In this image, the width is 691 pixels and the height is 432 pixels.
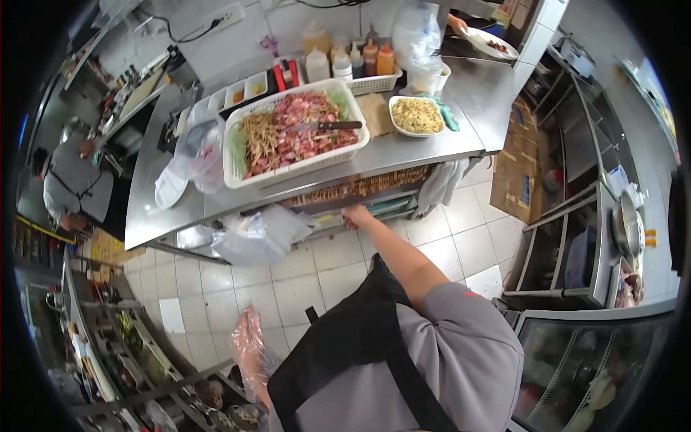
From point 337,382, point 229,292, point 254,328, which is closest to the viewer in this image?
point 337,382

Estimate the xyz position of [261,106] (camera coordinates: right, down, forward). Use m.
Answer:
(-0.241, -0.317, 0.547)

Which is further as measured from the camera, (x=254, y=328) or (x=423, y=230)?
(x=423, y=230)

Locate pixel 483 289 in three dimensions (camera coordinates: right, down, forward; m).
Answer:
(0.860, 0.456, 1.126)

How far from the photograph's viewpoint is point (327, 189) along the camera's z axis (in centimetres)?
63.1

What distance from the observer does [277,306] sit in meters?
1.225

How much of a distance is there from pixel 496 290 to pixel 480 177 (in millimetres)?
764

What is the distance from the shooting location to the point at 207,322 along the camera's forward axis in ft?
3.988

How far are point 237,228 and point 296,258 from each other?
0.694 meters

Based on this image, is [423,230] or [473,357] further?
[423,230]

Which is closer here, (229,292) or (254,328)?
(254,328)

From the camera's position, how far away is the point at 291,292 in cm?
124.5

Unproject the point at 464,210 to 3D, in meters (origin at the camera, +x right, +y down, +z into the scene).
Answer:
(0.771, -0.038, 1.294)

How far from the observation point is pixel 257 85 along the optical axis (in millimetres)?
604

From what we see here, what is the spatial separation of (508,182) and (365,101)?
4.186 ft

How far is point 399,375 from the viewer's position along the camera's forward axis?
0.179 meters

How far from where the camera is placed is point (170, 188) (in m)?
0.563

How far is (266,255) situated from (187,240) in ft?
1.563

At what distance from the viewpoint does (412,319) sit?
0.835 feet

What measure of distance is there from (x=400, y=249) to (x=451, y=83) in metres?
0.652

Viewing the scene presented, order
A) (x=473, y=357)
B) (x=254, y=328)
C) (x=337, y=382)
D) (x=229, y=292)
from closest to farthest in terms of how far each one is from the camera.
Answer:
(x=473, y=357), (x=337, y=382), (x=254, y=328), (x=229, y=292)

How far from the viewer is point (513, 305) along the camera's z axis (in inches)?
37.66

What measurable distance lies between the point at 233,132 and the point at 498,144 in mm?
765
